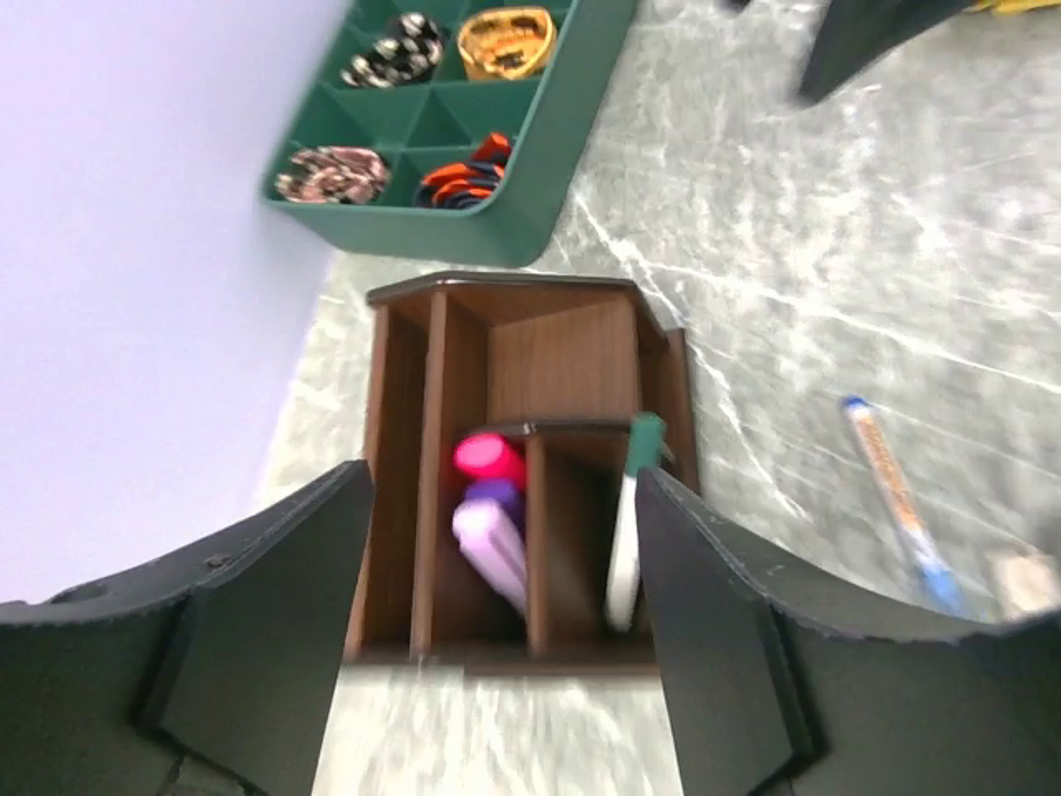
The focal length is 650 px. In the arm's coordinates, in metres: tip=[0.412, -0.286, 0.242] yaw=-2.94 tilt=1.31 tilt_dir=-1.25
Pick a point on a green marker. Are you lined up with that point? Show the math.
Green marker: pixel (647, 430)
Spot straight below the gripper: (707, 596)
Error right in the picture ≈ -0.002 m
Error up in the picture ≈ 0.062 m
Picture right, in the arm's axes = (cos(yaw), sin(yaw)) = (cos(-2.94), sin(-2.94)) = (-0.980, -0.200)
Picture up, in the arm's axes = (-sin(yaw), cos(yaw)) = (0.200, -0.980)
Move = error right × picture right + error up × picture up = -0.002 × (-0.980, -0.200) + 0.062 × (0.200, -0.980) = (0.014, -0.060) m
Target = tip + move = (0.412, -0.286) + (0.014, -0.060) = (0.426, -0.346) m
Distance to move = √(0.014² + (-0.060)²) = 0.062 m
Lined up (within 0.02 m)? 0.062 ≥ 0.02, so no
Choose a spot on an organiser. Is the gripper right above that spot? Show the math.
Organiser: pixel (428, 125)
Spot straight below the gripper: (707, 596)
Error right in the picture ≈ -0.166 m
Error up in the picture ≈ 0.351 m
Picture right, in the arm's axes = (cos(yaw), sin(yaw)) = (cos(-2.94), sin(-2.94)) = (-0.980, -0.200)
Picture up, in the arm's axes = (-sin(yaw), cos(yaw)) = (0.200, -0.980)
Move = error right × picture right + error up × picture up = -0.166 × (-0.980, -0.200) + 0.351 × (0.200, -0.980) = (0.233, -0.311) m
Target = tip + move = (0.412, -0.286) + (0.233, -0.311) = (0.645, -0.597) m
Distance to move = √(0.233² + (-0.311)²) = 0.389 m
Lined up (within 0.02 m)? 0.389 ≥ 0.02, so no
